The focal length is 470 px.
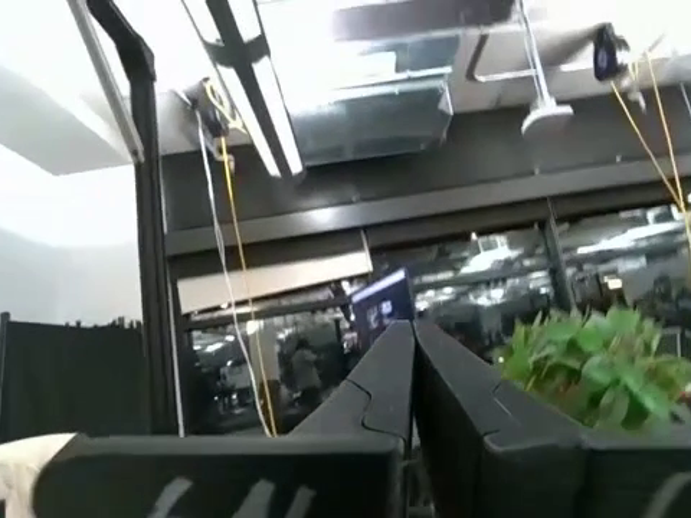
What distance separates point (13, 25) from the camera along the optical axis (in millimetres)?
2583

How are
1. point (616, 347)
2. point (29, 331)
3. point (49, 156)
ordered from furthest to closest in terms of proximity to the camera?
point (49, 156) > point (29, 331) > point (616, 347)

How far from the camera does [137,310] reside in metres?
3.636

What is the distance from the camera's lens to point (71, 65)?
2.768 m

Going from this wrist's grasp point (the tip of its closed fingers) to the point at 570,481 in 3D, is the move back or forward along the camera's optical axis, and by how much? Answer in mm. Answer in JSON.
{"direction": "back", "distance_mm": 72}

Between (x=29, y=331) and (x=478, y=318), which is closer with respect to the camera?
(x=29, y=331)

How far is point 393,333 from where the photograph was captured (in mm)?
95

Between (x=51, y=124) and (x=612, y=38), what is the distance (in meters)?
3.981

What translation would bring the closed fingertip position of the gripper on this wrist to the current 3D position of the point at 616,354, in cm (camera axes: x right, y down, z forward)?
(27.5, 8.4, 37.3)

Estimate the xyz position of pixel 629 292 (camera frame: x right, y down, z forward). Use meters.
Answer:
(2.527, 0.301, 3.977)

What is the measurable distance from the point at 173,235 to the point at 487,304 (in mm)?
2745

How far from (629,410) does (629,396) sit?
0.017m

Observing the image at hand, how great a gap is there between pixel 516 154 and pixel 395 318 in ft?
10.216

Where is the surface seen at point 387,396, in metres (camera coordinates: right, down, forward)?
(0.006, 0.020, 0.068)

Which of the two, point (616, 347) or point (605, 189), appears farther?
point (605, 189)

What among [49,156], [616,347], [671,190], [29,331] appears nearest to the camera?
[616,347]

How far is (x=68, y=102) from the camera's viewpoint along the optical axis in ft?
10.035

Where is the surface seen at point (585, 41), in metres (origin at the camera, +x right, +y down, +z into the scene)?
(1.798, -1.635, 3.368)

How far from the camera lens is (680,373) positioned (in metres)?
0.483

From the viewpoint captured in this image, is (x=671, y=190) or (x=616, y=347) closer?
(x=616, y=347)

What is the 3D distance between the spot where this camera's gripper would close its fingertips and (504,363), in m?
0.512

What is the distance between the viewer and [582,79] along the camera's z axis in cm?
384.4

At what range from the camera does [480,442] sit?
5.8 centimetres

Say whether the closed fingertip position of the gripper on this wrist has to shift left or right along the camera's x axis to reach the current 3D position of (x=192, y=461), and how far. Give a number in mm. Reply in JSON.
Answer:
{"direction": "left", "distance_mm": 28}

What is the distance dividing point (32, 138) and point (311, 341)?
2.479 meters

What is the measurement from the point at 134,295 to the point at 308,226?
1452 millimetres

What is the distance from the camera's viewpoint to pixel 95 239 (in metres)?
3.691
